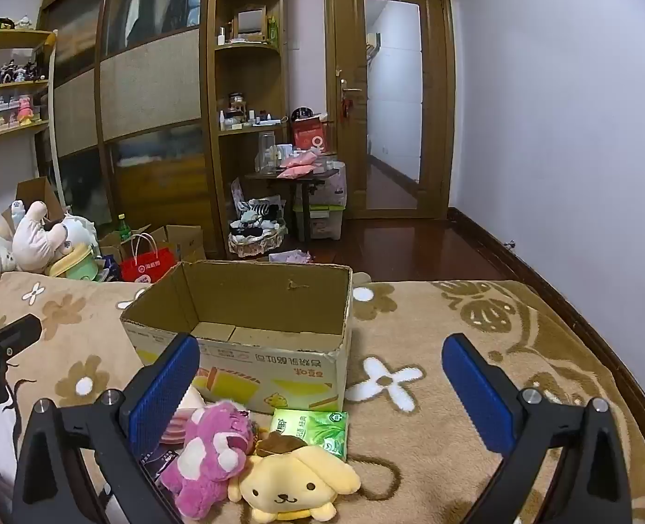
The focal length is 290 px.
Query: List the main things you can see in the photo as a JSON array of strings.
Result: ["cardboard box", "yellow plush toy", "purple-pink plush toy", "green packet", "floral blanket", "gripper fingers", "red bag", "wardrobe", "shelves", "door"]
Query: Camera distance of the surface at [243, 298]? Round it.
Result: 15 in
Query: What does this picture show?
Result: A two-fingered gripper reaches over a floral blanket holding an open cardboard box, plush toys and a green packet, with a wardrobe, shelves and a door in the background.
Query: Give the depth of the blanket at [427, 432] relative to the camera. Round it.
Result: 10 in
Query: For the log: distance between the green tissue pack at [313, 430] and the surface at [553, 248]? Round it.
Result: 53 in
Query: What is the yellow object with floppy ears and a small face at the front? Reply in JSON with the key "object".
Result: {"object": "plush toy dog"}
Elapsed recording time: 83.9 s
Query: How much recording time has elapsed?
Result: The elapsed recording time is 83.9 seconds.
